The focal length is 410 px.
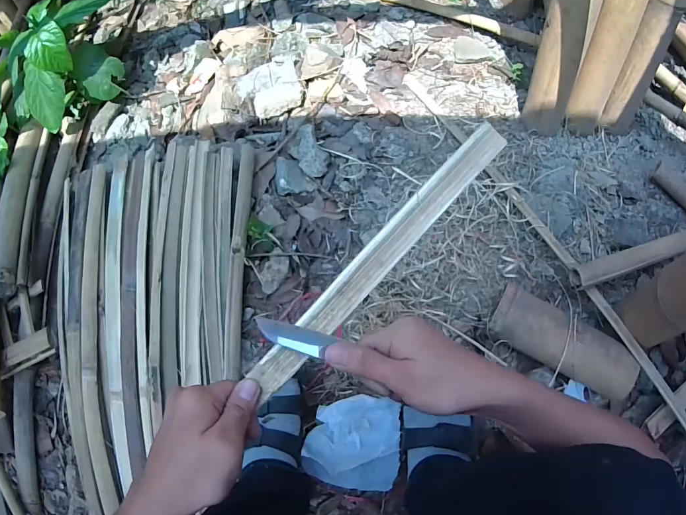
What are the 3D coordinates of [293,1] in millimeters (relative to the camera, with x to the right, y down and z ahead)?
(-157, -752, 1028)

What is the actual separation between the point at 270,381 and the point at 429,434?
0.309 meters

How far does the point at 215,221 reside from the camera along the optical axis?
71.0 centimetres

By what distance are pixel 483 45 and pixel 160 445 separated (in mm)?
1068

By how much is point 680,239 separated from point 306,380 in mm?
671

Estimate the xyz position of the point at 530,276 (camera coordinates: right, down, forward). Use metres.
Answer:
(0.324, 0.032, 0.654)

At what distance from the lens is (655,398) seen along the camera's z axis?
53.2cm

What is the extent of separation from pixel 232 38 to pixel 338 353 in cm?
103.4

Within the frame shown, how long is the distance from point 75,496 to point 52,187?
703 mm

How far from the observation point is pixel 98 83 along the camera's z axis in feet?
2.663

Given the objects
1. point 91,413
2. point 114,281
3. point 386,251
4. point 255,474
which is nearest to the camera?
point 386,251

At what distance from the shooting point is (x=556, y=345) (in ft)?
1.743

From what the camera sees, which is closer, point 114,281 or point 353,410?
point 353,410

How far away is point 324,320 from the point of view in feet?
0.963

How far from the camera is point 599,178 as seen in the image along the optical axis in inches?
26.98

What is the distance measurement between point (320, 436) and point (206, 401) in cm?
37.9

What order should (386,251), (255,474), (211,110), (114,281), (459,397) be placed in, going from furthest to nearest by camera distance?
(211,110) → (114,281) → (255,474) → (386,251) → (459,397)

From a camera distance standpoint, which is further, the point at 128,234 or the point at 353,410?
the point at 128,234

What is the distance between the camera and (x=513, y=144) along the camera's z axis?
0.757 metres

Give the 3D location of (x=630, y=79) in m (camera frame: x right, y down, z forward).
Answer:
(0.546, -0.353, 0.588)

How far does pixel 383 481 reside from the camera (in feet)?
1.847

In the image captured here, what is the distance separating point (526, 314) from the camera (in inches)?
21.85

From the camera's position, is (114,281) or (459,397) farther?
(114,281)
